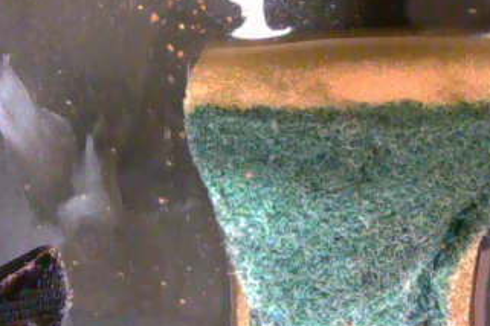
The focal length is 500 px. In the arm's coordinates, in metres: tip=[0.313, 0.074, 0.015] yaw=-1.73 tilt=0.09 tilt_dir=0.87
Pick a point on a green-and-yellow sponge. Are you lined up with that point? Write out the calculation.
Green-and-yellow sponge: pixel (350, 172)
Where the gripper would land: (299, 275)
Error right in the picture ≈ 0.008 m
Error up in the picture ≈ 0.027 m
Picture right, in the arm's axes = (cos(yaw), sin(yaw)) = (cos(-1.73), sin(-1.73)) = (-0.159, -0.987)
Picture up, in the arm's axes = (-sin(yaw), cos(yaw)) = (0.987, -0.159)
Move = error right × picture right + error up × picture up = 0.008 × (-0.159, -0.987) + 0.027 × (0.987, -0.159) = (0.025, -0.012) m
Goal = tip + move = (0.313, 0.074) + (0.025, -0.012) = (0.338, 0.062) m
Length of the move = √(0.025² + (-0.012)²) = 0.028 m
Lined up (within 0.02 m)? 0.028 ≥ 0.02, so no
